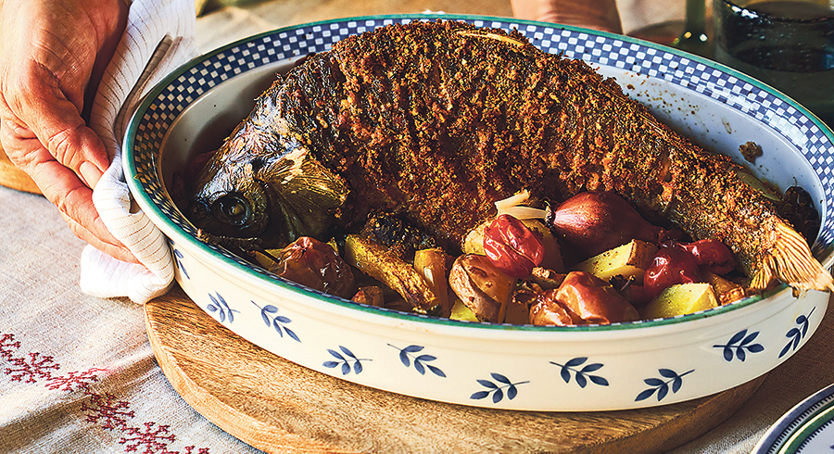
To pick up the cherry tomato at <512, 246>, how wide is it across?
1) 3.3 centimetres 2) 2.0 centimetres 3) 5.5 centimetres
1
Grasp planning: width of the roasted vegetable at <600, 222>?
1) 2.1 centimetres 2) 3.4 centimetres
2
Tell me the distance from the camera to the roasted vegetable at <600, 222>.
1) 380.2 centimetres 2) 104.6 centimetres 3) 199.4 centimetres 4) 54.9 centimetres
4
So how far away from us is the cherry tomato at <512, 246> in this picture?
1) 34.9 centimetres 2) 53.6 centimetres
2
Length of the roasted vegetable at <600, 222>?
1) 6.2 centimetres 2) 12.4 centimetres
1
